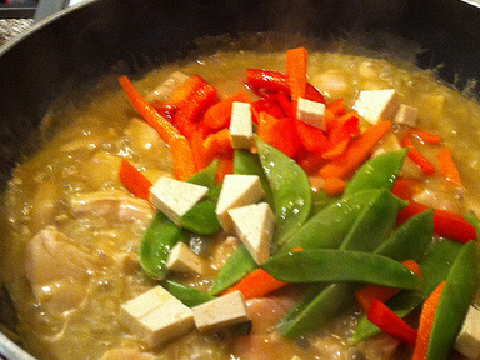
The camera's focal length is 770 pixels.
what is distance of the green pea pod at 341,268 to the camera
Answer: 29.0 centimeters
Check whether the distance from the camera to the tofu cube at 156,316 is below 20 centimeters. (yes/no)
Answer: no
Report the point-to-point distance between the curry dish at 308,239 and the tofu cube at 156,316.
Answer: 6.6 centimeters
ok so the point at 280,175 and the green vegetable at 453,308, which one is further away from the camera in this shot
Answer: the point at 280,175
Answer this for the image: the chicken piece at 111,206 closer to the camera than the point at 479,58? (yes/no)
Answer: yes
